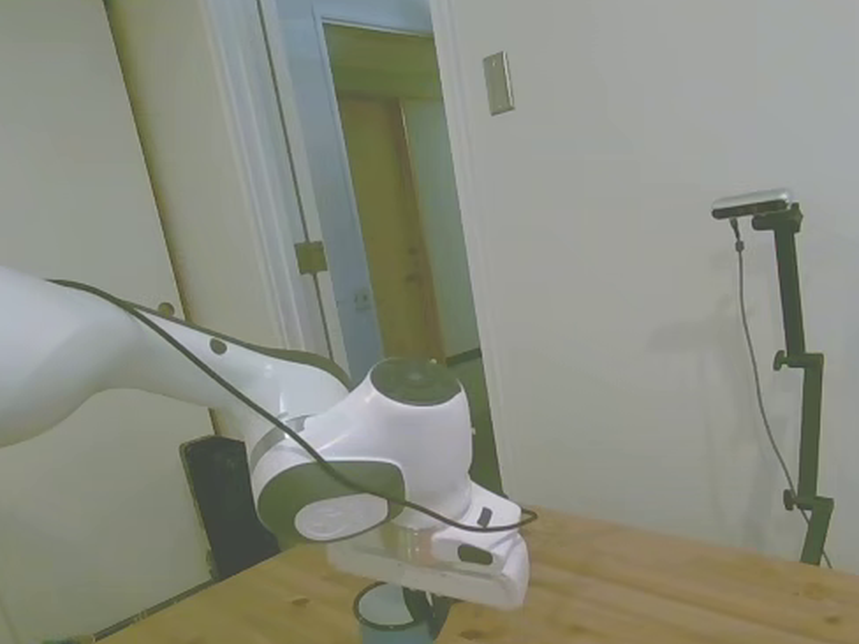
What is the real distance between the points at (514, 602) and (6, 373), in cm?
43.9
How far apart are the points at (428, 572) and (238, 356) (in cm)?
26.3
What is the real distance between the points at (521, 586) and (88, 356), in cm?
39.3
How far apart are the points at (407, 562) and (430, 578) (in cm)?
2.7
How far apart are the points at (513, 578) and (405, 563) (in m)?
0.110
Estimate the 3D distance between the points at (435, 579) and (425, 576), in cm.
1.1
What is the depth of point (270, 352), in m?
0.592
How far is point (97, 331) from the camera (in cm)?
43.3
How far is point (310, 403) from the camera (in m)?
0.554
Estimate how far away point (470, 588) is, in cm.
66.1
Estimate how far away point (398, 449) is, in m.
0.529
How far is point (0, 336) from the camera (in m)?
0.373
